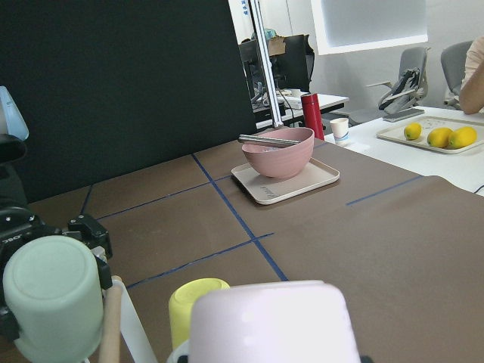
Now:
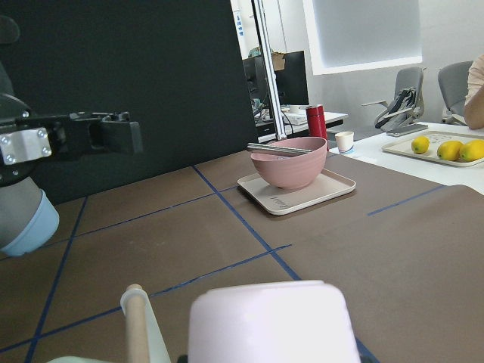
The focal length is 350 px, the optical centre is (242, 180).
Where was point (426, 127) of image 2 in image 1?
[423, 112]
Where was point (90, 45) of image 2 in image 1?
[89, 39]
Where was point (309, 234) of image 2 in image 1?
[291, 223]
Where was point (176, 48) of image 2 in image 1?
[173, 39]
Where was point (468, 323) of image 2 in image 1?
[415, 306]
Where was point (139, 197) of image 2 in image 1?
[140, 185]
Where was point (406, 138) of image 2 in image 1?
[400, 124]
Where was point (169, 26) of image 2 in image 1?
[165, 18]
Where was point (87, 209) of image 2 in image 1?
[91, 198]
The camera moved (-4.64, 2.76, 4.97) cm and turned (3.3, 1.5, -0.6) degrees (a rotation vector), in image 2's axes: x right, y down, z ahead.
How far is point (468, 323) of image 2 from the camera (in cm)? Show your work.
Match in image 1: (415, 306)
Lens distortion: small
With the camera's turn undone = (415, 306) rotated by (-3.3, -1.5, 0.6) degrees = (406, 329)
Disparity in x = 406 − 468 = -62 px
Pixels from centre = 406 − 242 = 164 px
Depth = (focal length × move right − pixels from centre × move ahead) ÷ disparity = (350 × (-4.64) − 164 × 4.97) ÷ (-62) = (-1624 − 815.08) ÷ (-62) = -2439.08 ÷ (-62) = 39.3 cm
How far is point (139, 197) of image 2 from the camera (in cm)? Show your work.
Match in image 1: (140, 185)
Lens distortion: small
With the camera's turn undone = (140, 185) rotated by (-3.3, -1.5, 0.6) degrees = (130, 204)
Disparity in x = 130 − 139 = -9 px, too small to triangulate
Estimated depth ≈ 111.9 cm
